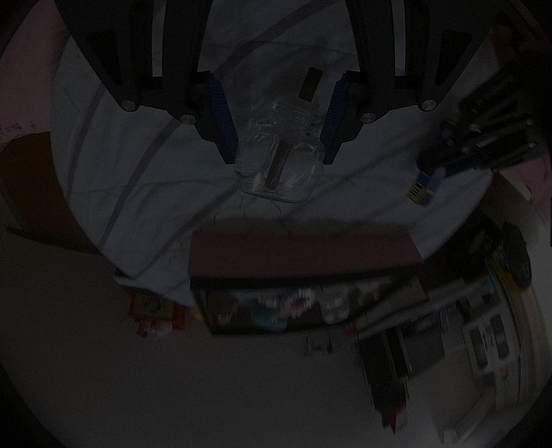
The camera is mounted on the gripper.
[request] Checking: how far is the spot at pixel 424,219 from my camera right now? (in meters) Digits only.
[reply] 0.237
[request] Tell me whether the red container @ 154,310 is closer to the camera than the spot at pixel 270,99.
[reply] Nope.
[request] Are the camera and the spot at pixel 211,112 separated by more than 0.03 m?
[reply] Yep.
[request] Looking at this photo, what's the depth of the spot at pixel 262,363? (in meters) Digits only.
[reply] 1.071
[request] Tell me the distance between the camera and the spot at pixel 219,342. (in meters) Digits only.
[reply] 1.109
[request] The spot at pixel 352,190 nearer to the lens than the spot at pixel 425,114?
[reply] Nope.
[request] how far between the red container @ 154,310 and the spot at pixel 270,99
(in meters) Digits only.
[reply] 1.264
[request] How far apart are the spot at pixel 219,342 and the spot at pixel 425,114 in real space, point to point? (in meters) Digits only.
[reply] 1.420
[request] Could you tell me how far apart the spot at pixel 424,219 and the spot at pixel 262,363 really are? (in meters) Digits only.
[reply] 1.284
